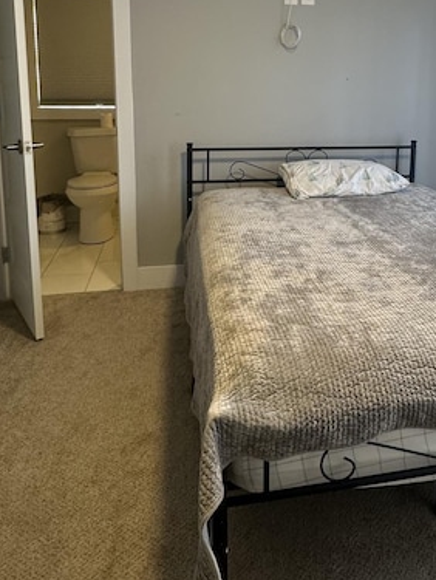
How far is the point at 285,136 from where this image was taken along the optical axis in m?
3.19

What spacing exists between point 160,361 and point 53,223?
2414 millimetres

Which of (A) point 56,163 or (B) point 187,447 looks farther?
(A) point 56,163

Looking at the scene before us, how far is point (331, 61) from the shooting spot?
9.82ft

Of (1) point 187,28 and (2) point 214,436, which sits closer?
(2) point 214,436

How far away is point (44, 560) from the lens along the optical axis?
1.82 metres

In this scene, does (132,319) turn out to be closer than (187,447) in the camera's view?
No

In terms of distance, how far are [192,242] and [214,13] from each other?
4.71ft

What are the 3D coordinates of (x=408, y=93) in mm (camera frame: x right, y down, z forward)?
(1288, -1321, 3109)

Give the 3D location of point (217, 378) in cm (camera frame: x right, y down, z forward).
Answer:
(1, 18, 135)

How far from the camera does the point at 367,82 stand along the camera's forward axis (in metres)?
3.07

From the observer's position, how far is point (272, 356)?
1350mm

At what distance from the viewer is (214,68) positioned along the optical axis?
2991 mm

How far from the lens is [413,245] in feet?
6.87

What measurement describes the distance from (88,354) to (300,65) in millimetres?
2040

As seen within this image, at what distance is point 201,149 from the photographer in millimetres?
3163

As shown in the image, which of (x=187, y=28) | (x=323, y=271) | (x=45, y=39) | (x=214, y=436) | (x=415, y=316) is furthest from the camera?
(x=45, y=39)

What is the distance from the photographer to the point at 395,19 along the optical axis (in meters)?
2.90

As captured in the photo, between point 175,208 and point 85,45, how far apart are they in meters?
2.22

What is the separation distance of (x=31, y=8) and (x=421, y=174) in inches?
143

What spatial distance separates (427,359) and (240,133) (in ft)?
7.30

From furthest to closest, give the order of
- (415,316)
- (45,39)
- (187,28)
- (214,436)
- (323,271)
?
(45,39), (187,28), (323,271), (415,316), (214,436)

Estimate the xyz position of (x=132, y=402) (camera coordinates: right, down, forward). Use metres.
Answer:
(-0.33, 0.41, 2.45)
